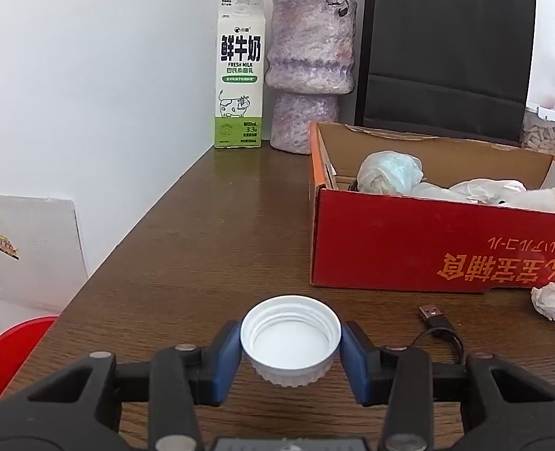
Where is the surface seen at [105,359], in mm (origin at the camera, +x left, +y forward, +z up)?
(44, 89, -33)

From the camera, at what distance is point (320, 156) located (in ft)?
0.936

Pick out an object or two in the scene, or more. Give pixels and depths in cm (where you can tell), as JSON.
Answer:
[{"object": "black paper bag", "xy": [445, 49], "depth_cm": 48.0}, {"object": "black USB cable", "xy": [440, 334]}, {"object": "red cardboard box", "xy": [427, 239], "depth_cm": 23.2}, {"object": "milk carton", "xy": [239, 76], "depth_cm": 53.7}, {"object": "white bottle cap", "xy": [290, 344], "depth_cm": 13.8}, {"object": "red bucket", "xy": [11, 355], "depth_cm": 74.8}]

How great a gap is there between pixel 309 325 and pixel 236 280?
12.6cm

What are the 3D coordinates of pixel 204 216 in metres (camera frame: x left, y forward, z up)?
(0.067, 0.357, 0.008)

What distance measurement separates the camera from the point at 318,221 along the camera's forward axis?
23.3 centimetres

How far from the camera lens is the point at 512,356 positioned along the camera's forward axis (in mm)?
192

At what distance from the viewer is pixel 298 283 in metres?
0.263

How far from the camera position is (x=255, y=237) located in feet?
1.056

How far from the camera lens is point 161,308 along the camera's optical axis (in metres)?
0.232

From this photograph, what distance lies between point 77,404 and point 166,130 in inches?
26.41

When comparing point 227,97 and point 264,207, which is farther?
point 227,97

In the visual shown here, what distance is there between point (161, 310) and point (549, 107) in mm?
722

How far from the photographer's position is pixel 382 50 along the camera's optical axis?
0.490 meters

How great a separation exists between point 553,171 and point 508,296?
0.269 meters

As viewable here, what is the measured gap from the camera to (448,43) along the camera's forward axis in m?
0.476

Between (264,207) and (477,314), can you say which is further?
(264,207)

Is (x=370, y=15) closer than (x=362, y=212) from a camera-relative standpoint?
No
